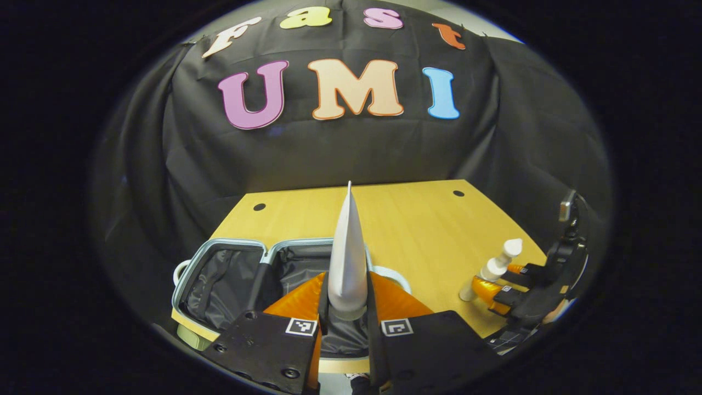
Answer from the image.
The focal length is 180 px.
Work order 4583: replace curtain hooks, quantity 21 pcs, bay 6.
Compute the depth of the wooden table at (417, 230) in camera coordinates. Round it. Don't use digits.
twenty inches
The surface at (405, 260) — depth? Round it. Don't use digits.
sixteen inches
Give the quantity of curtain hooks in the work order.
21 pcs
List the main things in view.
Table, open case, grippers, silver pointed object, white object, colorful letters, black curtain
In the actual world, the wooden table at (417, 230) is how far from the surface at (320, 131)? Round it. Don't use digits.
twenty-one inches
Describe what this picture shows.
A gripper with orange fingers holds a pointed silver object over a wooden table with an open case on it, while another gripper holds a white object at the right and colorful letters hang on a black curtain behind.
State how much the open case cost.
I can't tell the case's price from the photo.
what depth is the surface at (276, 286) at
Round it. Don't use digits.
twelve inches
